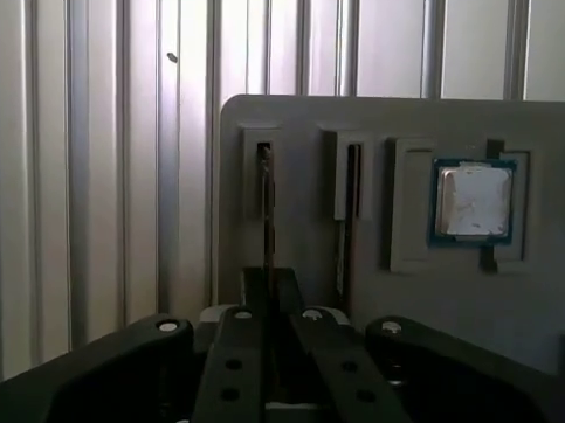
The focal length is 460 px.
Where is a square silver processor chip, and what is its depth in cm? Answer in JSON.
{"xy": [473, 200], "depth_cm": 19.6}
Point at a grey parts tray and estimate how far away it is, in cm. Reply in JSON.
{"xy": [509, 297], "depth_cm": 21.1}
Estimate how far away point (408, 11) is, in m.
0.207
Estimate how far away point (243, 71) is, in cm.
20.6
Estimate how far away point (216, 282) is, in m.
0.210
